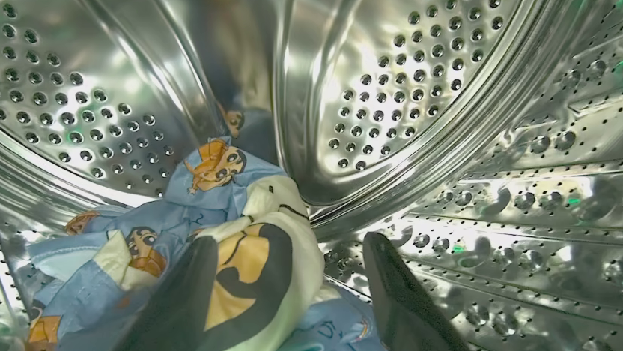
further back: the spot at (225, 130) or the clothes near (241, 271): the spot at (225, 130)
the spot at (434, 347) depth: 7 centimetres
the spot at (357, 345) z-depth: 15 centimetres
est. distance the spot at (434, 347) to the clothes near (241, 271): 11 centimetres
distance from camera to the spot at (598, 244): 21 centimetres
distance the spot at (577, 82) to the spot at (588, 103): 2 centimetres
